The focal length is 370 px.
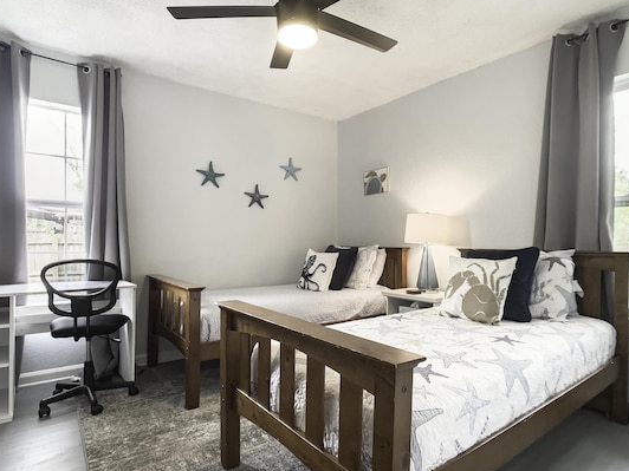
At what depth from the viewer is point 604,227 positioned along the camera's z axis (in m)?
2.18

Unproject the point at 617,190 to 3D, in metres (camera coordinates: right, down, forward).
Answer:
(1.88, -0.28, 2.28)

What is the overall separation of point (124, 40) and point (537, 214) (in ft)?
10.0

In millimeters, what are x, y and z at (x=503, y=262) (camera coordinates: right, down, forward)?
(1084, 158, 2119)

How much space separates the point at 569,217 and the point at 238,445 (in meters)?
2.35

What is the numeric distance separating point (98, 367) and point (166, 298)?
72cm

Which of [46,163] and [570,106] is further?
[46,163]

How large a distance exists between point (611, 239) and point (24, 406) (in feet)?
12.1

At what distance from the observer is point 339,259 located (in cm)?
344

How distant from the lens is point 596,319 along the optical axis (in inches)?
82.8

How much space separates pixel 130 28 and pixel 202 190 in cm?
134

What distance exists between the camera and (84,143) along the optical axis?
2880mm

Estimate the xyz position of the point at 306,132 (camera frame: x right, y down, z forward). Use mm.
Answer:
(-78, -1116, 4126)

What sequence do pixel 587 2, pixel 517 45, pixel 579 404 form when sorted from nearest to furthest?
pixel 579 404, pixel 587 2, pixel 517 45

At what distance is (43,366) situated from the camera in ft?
9.00

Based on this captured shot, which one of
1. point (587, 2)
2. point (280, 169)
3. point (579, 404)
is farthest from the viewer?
point (280, 169)

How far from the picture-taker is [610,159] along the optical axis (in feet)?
7.25

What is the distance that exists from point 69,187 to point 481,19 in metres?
3.16

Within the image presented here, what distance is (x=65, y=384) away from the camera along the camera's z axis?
244 cm

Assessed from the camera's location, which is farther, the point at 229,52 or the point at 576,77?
the point at 229,52

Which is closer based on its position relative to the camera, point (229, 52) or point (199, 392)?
point (199, 392)

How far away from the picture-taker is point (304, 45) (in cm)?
194

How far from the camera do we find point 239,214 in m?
3.64
